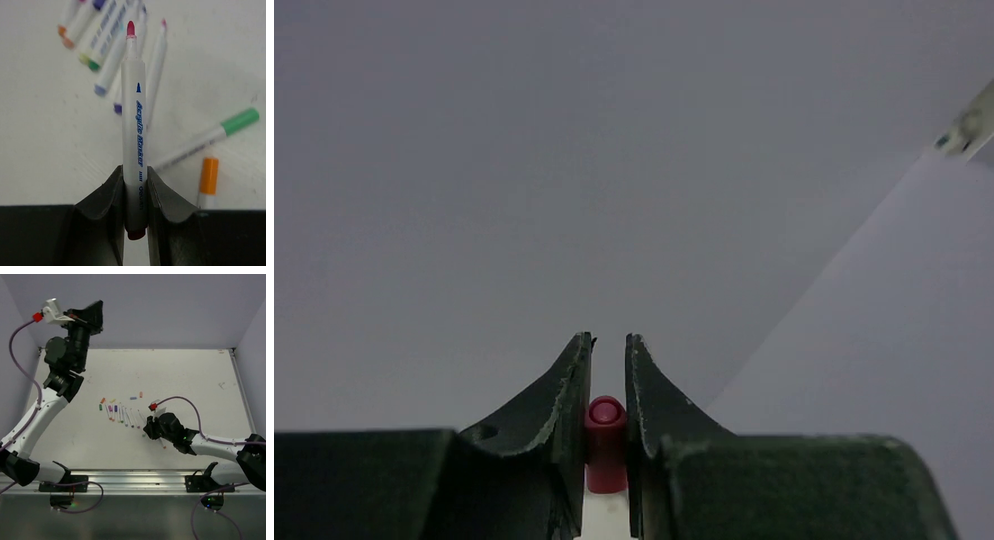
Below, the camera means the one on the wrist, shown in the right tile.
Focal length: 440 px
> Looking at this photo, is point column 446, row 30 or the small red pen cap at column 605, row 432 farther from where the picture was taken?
point column 446, row 30
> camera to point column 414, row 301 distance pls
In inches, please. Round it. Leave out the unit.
20
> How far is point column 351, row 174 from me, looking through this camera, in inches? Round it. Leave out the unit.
16
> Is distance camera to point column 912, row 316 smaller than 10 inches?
no
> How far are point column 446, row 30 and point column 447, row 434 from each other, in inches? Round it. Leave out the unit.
18
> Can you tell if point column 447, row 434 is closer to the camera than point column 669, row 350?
yes
